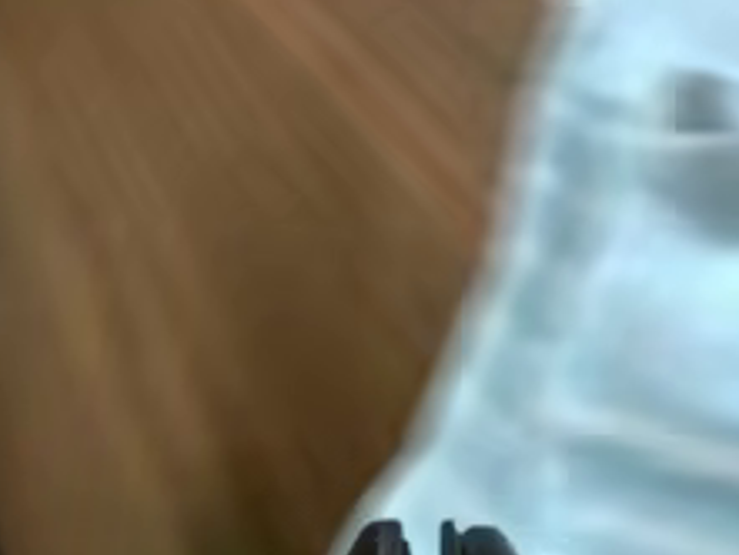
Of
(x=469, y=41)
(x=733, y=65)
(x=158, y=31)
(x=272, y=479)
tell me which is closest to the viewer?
(x=733, y=65)

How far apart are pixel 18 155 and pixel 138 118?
9.1cm

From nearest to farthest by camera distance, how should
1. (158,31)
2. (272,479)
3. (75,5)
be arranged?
(272,479) → (158,31) → (75,5)

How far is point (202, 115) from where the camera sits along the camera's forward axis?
0.283 m

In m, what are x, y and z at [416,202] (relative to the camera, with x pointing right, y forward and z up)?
(0.009, 0.212, 0.015)

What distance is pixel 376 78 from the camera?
22.5cm

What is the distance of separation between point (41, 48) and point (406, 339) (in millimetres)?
223

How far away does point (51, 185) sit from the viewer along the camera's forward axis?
0.359 m

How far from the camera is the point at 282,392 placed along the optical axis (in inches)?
9.62

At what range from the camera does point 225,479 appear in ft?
0.855

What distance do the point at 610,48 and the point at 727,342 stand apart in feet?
0.171

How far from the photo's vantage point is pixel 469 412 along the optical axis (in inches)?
7.50

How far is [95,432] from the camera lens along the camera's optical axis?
0.317 meters

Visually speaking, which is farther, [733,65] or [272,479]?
[272,479]

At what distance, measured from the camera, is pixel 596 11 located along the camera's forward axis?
174mm

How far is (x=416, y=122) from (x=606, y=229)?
5.9 centimetres

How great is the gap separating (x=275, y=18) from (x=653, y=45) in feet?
0.394

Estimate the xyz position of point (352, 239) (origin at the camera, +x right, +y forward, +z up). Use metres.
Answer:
(-0.003, 0.228, 0.008)

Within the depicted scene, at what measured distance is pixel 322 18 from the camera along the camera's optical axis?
242 mm

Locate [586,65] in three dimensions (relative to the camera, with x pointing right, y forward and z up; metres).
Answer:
(0.036, 0.173, 0.035)

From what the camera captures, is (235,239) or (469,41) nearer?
(469,41)

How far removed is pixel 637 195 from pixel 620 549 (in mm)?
52

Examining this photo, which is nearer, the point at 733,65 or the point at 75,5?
the point at 733,65
